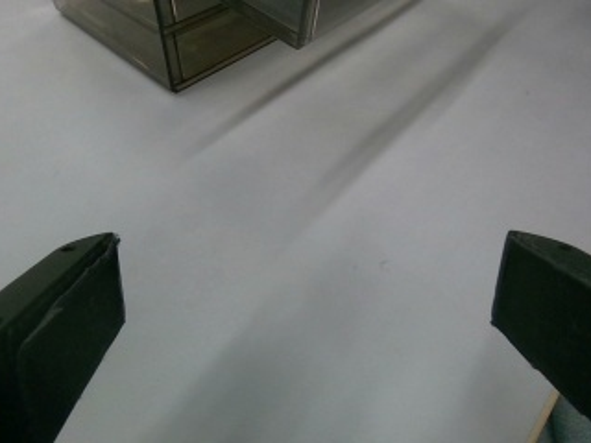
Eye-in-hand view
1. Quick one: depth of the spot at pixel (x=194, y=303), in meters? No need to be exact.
0.16 meters
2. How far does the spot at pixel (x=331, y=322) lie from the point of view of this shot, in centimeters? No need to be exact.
16 centimeters
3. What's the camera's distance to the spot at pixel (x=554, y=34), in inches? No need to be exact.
12 inches
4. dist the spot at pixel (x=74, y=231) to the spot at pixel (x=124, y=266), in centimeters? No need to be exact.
3 centimeters
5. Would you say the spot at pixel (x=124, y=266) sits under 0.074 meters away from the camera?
nope
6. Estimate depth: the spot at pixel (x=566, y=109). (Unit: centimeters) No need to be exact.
24 centimeters
